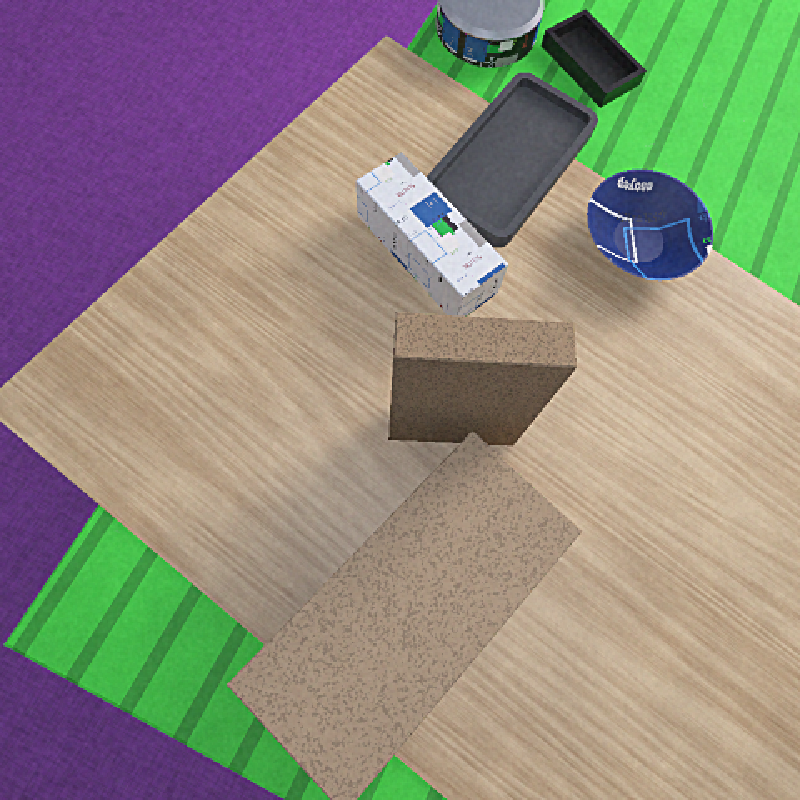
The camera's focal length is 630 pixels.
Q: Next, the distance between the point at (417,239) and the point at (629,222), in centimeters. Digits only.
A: 17.3
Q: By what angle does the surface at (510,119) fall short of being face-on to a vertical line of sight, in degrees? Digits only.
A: 0
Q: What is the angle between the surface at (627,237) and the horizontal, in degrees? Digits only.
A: 0
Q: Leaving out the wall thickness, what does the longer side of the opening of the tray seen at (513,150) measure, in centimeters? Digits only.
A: 13.1
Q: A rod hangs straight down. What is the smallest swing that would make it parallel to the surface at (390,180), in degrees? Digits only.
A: 90
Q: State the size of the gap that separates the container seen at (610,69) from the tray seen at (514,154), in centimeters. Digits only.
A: 2.2
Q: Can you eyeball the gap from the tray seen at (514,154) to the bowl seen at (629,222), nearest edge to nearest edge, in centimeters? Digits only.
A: 3.2
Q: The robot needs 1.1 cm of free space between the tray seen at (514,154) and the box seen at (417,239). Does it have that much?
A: no
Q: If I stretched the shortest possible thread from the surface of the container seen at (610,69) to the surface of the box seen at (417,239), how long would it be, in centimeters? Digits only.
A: 18.2
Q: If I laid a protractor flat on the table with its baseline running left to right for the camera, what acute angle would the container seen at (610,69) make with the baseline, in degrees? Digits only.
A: 54
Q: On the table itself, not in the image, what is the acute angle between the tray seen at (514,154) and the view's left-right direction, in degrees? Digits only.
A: 54
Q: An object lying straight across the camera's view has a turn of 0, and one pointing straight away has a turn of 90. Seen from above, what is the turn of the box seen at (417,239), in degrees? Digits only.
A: 51
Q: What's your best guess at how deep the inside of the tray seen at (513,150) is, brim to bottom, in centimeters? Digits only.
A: 0.8
